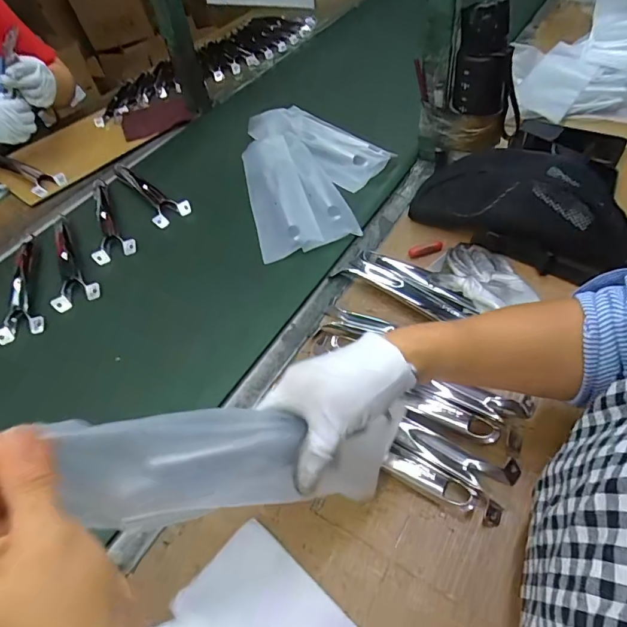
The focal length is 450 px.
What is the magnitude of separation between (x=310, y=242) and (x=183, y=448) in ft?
1.365

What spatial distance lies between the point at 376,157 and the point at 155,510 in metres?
0.644

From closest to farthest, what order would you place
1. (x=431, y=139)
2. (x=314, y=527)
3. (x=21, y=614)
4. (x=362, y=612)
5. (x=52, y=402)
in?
(x=21, y=614), (x=362, y=612), (x=314, y=527), (x=52, y=402), (x=431, y=139)

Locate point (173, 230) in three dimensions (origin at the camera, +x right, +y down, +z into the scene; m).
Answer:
(-0.232, -0.138, 0.741)

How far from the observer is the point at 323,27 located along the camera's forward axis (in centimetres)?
121.4

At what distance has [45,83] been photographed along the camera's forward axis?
85.2cm

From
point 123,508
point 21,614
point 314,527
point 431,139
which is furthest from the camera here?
point 431,139

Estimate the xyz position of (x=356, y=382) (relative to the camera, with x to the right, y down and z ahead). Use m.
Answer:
(0.030, 0.047, 0.306)

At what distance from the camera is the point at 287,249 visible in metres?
0.645

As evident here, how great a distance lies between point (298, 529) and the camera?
40.9 centimetres

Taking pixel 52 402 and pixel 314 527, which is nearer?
pixel 314 527

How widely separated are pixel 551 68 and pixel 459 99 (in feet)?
1.070

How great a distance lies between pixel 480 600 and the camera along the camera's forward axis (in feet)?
1.200

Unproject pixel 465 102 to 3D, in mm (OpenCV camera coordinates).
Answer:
(219, -304, 643)

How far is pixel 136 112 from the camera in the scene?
3.389 ft

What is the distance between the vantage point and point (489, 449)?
1.434ft

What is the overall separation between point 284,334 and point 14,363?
371mm

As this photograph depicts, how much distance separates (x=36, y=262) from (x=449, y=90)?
66.2 centimetres

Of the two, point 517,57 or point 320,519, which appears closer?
point 320,519

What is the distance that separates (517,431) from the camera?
454 millimetres

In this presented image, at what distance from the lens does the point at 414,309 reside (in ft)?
1.811

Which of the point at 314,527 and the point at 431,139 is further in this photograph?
the point at 431,139

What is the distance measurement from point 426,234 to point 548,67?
0.456 metres
